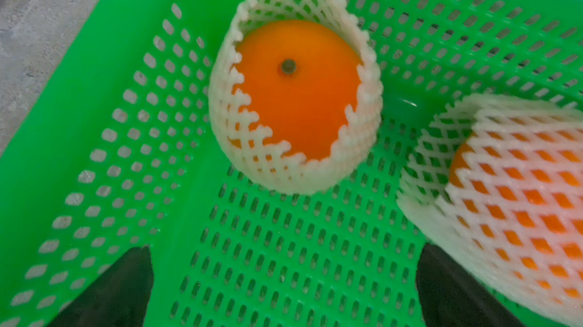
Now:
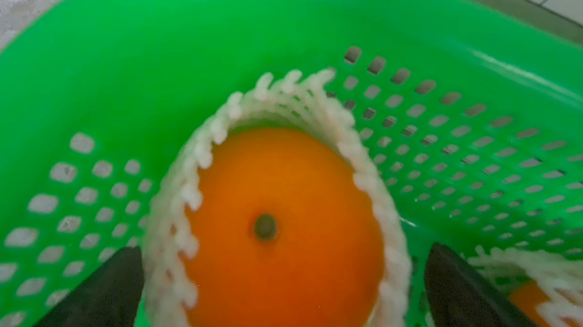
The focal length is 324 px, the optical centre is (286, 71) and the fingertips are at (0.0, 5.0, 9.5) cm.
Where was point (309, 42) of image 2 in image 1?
out of view
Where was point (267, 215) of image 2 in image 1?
[289, 59]
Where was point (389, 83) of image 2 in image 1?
out of view
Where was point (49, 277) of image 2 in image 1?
[152, 113]
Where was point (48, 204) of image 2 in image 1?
[152, 61]
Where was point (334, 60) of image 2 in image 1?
out of view
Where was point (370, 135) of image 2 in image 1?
[363, 21]
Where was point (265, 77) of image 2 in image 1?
out of view
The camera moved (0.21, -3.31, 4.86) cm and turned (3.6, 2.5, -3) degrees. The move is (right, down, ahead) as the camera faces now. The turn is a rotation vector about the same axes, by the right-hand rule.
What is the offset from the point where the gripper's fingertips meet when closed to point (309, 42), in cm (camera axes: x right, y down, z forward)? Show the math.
In image 1: out of view, so can't triangulate
Estimated depth ~ 9.4 cm
Right of the camera = (x - centre x) * depth / focal length = (309 - 286) * 9.4 / 324 = 0.7 cm
Down from the camera = (y - centre y) * depth / focal length = (42 - 71) * 9.4 / 324 = -0.8 cm
From the fingertips = (right, down, depth) - fingertips = (0.7, -0.8, 9.4) - (0.0, 5.0, 9.5) = (0.7, -5.8, -0.1) cm
Would the fingertips close on that exact spot? no
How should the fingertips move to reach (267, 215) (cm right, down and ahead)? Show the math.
In image 1: (289, 59)
Lens distortion: small, but non-square pixels can throw off triangulation
Estimated depth ~ 9.0 cm
Right of the camera ~ -0.5 cm
Down from the camera ~ 3.7 cm
From the fingertips = (right, down, depth) - fingertips = (-0.5, 3.7, 9.0) - (0.0, 5.0, 9.5) = (-0.5, -1.3, -0.5) cm
Would the fingertips close on that exact spot? maybe
